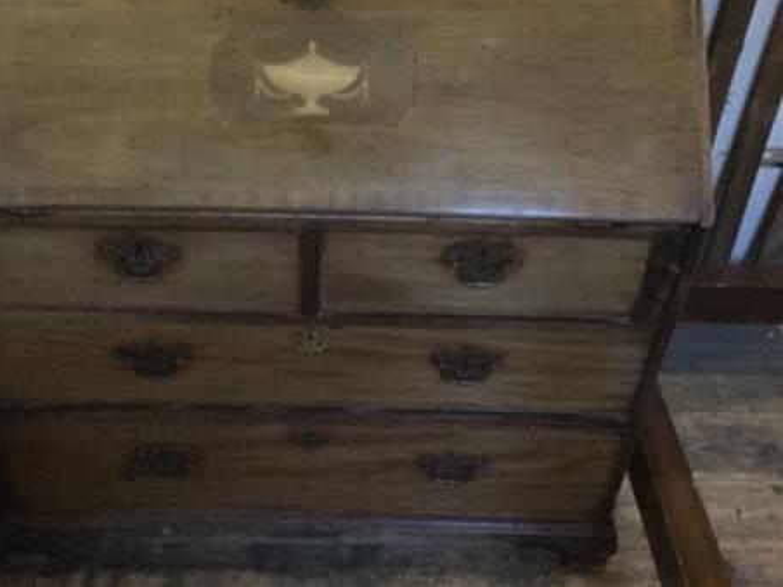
Query: What would the brass drawer handle @ <482, 260> measure tip to tip in metres? Answer in a sentence.
Result: My estimate is 0.10 m.
